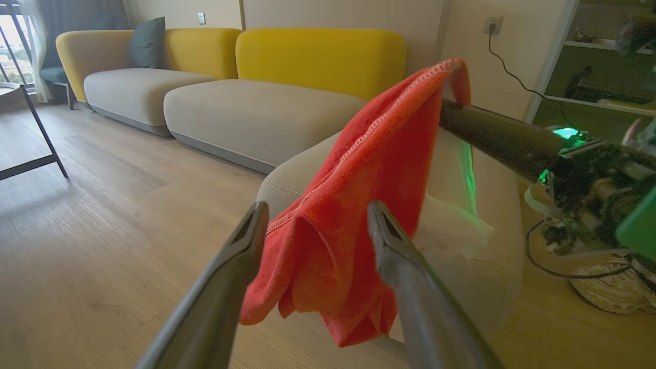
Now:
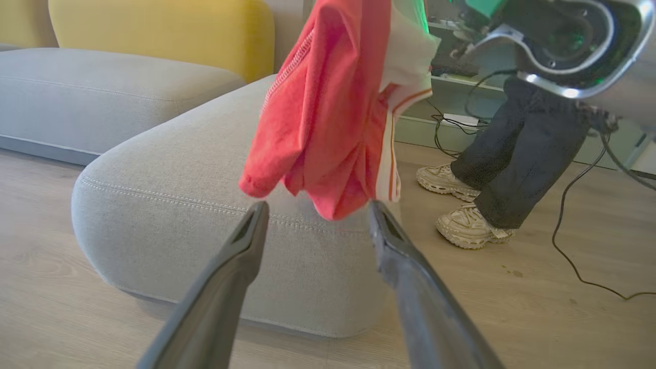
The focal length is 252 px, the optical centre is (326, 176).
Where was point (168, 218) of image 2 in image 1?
hidden
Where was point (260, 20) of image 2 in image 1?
[391, 52]
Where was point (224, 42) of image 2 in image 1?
[358, 73]
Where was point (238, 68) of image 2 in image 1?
[369, 95]
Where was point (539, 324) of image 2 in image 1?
out of view
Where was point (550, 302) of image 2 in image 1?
out of view
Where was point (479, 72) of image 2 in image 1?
[652, 98]
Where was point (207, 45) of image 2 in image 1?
[344, 76]
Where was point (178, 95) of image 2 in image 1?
[322, 121]
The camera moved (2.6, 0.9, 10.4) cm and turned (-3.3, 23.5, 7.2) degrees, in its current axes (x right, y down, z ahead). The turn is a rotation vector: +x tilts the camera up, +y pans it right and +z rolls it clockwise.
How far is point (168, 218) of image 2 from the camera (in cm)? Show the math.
Same point in image 1: hidden, so can't triangulate
Depth by eye ≈ 37.4 cm
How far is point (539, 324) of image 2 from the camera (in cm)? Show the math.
Same point in image 1: out of view, so can't triangulate
Depth by eye ≈ 62.0 cm
